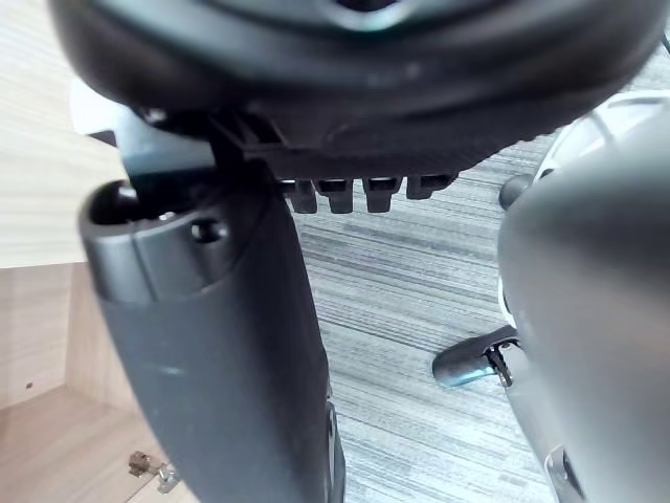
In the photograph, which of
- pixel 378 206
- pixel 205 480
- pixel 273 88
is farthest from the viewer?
pixel 378 206

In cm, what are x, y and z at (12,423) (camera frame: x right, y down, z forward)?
(-59.9, 30.7, 55.3)

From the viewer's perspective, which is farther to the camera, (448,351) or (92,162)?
(448,351)

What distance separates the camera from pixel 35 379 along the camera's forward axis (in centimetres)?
63.5

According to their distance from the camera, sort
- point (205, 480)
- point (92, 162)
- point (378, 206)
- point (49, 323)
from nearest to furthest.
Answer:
1. point (205, 480)
2. point (378, 206)
3. point (92, 162)
4. point (49, 323)

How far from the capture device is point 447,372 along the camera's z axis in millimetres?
577

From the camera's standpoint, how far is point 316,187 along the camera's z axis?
111mm

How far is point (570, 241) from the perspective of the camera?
0.598 feet

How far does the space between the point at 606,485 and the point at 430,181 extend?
0.172 m

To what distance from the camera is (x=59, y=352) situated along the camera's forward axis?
26.73 inches

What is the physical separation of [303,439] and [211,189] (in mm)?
59

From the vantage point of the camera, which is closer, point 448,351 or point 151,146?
point 151,146

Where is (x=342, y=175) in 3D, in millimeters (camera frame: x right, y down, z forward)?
(0, -19, 77)

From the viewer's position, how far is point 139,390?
0.185 feet

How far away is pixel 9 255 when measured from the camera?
25.6cm

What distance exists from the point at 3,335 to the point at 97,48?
2.637 feet

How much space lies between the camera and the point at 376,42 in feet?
0.134

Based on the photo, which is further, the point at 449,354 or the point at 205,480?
the point at 449,354

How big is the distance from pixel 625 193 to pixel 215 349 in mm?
205

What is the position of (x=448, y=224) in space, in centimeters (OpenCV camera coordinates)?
(19.3, -5.4, 56.9)

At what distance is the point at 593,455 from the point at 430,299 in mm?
432

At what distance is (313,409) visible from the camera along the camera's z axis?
0.076 meters

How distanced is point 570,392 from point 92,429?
788mm
